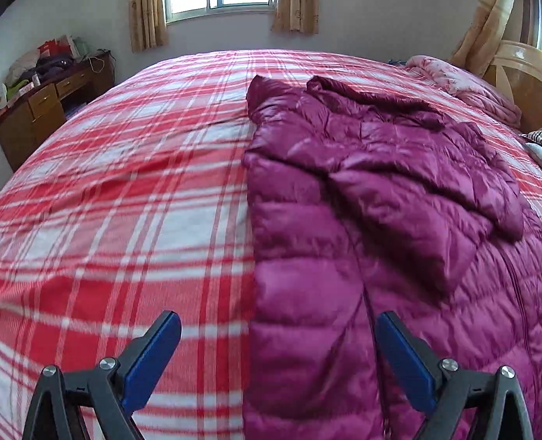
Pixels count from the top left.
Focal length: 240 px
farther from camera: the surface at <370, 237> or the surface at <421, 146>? the surface at <421, 146>
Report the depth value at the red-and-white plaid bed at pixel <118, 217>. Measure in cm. 18.5 cm
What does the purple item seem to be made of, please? It seems to be made of soft fabric.
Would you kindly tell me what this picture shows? It shows a bedroom seen from a gripper's camera, with a purple piece of clothing or cloth spread over a red-and-white bed, a window with curtains behind it, and dark gripper fingers at the bottom.
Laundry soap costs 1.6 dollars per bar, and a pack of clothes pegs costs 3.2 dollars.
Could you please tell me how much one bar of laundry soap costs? One bar of laundry soap costs 1.6 dollars.
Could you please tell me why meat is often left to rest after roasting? Resting lets the juices settle back into the meat, so less is lost when it is cut.
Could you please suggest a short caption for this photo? A purple garment laid out on a bed with a red-and-white striped cover.
